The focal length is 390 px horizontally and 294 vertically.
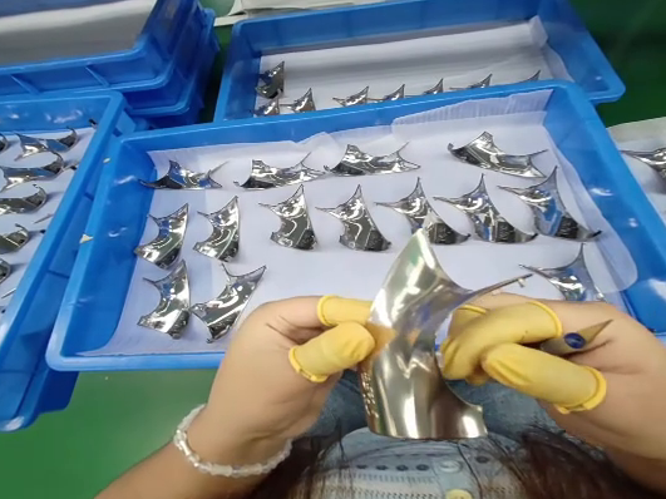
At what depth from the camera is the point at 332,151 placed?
1.650 ft

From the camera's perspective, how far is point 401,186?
46.0 centimetres

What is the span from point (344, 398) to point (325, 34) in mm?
810

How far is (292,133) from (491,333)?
475mm

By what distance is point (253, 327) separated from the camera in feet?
0.644

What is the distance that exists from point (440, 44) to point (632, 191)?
0.537 metres

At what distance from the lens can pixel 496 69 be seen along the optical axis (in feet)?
2.044

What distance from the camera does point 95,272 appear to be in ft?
1.357

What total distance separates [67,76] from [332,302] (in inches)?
25.14

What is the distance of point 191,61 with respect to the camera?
0.643m

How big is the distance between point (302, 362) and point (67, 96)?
68.9 cm

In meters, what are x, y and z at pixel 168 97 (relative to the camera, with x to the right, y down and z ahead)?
(-0.263, -0.322, 0.590)

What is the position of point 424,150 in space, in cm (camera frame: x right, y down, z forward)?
(11.2, -16.3, 48.1)

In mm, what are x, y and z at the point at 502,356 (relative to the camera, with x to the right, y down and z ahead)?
(59, 50, 146)

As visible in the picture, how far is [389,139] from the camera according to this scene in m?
0.493

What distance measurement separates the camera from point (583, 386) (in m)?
0.146

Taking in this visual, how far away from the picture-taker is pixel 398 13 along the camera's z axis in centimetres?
67.0
